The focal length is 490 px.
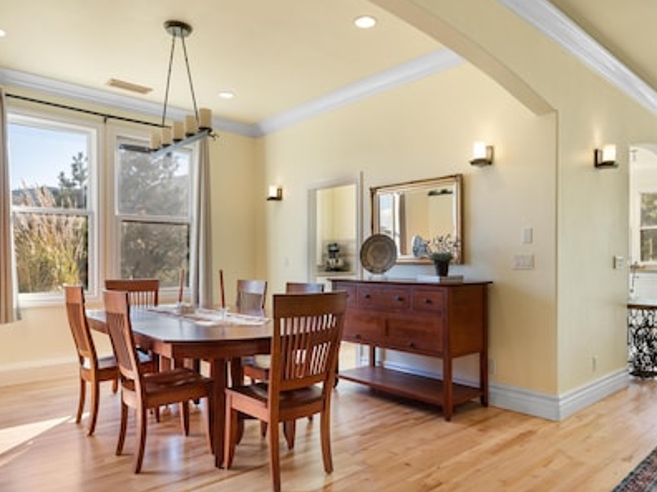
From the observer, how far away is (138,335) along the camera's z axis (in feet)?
9.41

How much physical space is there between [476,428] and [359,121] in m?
3.10

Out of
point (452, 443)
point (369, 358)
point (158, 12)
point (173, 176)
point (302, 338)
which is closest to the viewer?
point (302, 338)

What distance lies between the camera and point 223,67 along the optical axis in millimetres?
4512

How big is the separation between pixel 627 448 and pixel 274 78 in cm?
415

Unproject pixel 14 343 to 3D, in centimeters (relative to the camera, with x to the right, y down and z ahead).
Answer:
(-289, 92, 481)

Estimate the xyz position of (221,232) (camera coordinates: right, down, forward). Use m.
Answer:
(-1.28, -0.15, 6.16)

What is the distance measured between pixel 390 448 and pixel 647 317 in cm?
356

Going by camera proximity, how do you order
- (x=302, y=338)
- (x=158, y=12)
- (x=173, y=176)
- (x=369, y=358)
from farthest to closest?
1. (x=173, y=176)
2. (x=369, y=358)
3. (x=158, y=12)
4. (x=302, y=338)

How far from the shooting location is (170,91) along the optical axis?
5.24m

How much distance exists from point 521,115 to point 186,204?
3954 mm

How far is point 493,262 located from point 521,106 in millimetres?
1195

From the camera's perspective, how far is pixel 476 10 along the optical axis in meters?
2.72

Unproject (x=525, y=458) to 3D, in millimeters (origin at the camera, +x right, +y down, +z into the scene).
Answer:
(1147, 1235, 2704)

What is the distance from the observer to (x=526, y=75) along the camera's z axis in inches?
121

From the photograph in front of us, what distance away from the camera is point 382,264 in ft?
14.2

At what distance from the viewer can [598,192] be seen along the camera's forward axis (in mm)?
3863

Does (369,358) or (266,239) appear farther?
(266,239)

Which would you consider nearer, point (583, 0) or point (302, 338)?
point (302, 338)

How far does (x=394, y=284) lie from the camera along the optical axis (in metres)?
3.80

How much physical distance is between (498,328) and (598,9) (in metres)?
2.33

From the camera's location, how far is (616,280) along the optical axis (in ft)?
13.7

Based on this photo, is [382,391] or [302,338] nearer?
[302,338]
